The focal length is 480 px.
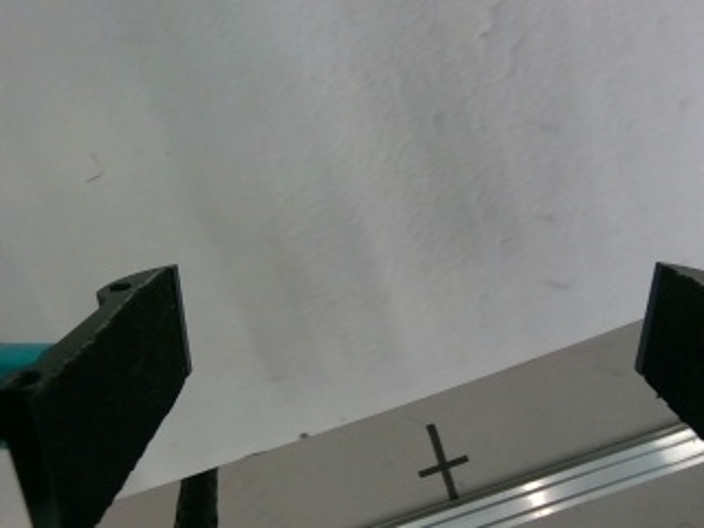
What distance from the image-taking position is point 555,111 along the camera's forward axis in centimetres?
13.9

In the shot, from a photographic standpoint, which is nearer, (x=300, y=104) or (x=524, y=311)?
(x=300, y=104)

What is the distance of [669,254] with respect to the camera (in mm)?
155

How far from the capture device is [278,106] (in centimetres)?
13.3

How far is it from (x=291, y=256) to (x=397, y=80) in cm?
5.9

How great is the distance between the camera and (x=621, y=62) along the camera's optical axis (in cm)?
13.7

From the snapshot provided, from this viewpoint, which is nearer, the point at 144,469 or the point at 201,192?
the point at 201,192

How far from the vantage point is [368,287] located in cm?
15.0

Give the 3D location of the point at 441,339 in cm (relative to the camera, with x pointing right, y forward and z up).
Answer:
(2.9, 15.7, -2.5)

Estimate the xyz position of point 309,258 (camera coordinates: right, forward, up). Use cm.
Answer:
(-1.3, 14.6, 0.2)

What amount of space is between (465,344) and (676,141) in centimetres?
9.0

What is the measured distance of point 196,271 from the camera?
0.474 feet

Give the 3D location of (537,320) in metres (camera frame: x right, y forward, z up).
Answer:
(0.062, 0.157, -0.019)

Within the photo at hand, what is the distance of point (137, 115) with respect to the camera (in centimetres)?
13.1

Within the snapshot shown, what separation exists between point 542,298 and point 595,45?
7.7 cm

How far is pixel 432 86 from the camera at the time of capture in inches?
5.30

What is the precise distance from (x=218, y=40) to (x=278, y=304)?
76mm

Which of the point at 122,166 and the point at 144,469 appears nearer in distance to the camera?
the point at 122,166

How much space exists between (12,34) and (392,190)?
0.353 ft

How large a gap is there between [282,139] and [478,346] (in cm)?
9.1

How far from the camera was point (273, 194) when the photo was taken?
14.0 cm
